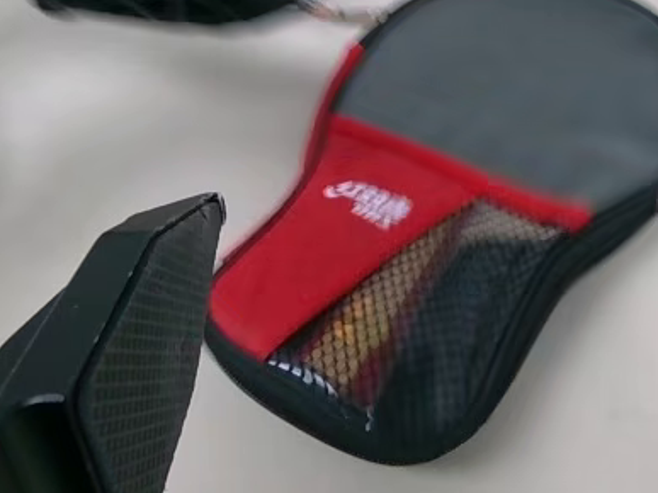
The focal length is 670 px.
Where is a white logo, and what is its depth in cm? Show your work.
Position in the image: (381, 208)
Edges: (324, 189), (405, 216)
Apparent size = √((405 - 324)² + (216 - 189)²) = 85 px
Real size ≈ 3.5 cm
Distance = focal length × real size / apparent size = 670 × 3.5 / 85 = 27.6 cm
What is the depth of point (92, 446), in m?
0.062
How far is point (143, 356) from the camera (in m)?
0.073
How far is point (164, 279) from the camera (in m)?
0.080
